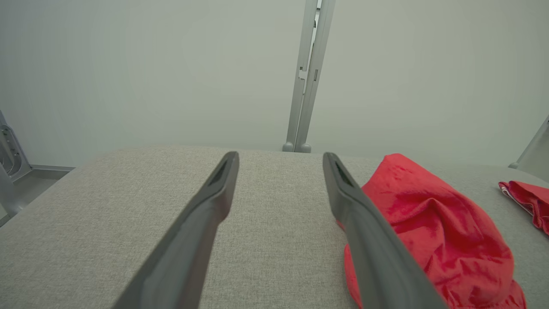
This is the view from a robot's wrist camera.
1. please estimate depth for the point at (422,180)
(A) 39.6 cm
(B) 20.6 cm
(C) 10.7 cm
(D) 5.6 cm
B
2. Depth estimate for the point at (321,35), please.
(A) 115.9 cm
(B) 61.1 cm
B
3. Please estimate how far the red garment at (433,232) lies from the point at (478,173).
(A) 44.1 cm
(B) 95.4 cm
A
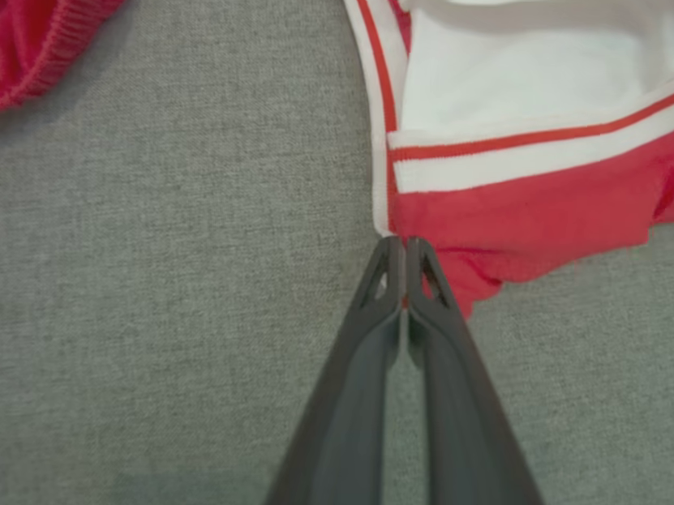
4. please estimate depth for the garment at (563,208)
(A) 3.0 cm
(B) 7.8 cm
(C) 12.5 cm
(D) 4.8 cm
C
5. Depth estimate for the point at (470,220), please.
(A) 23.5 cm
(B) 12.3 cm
B
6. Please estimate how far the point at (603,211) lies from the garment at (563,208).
1.5 cm
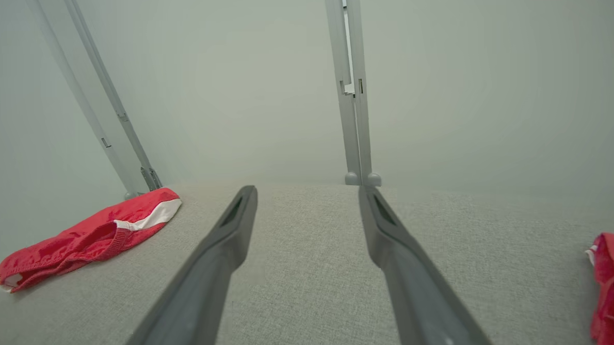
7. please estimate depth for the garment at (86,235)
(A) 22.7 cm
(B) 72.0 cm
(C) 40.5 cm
C
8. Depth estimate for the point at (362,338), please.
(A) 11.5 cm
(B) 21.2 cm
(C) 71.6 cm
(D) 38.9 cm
B
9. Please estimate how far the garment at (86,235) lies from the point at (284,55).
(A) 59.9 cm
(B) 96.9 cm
A
